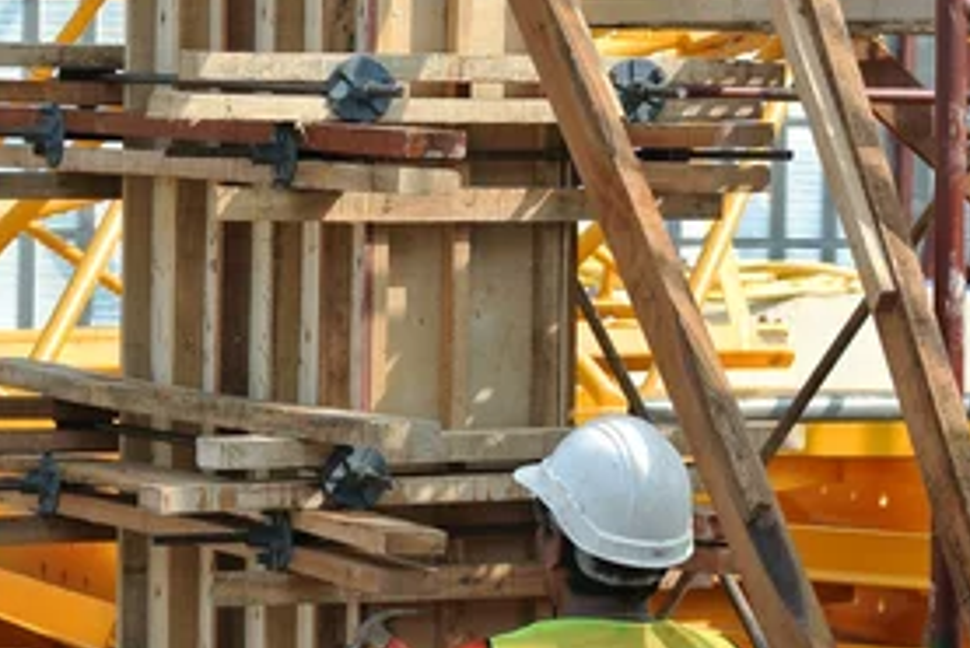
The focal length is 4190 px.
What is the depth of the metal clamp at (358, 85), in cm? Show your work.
Edge pixels: (324, 89), (402, 88)
True span ≈ 16.2 cm
Span in pixels = √((402 - 324)² + (89 - 88)²) = 78 px
Distance = focal length · true span / span in pixels = 4190 · 16.2 / 78 = 870.2 cm
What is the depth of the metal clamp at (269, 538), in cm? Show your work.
Edge pixels: (274, 510), (274, 571)
True span ≈ 13.2 cm
Span in pixels = 571 - 510 = 61 px
Distance = focal length · true span / span in pixels = 4190 · 13.2 / 61 = 906.7 cm
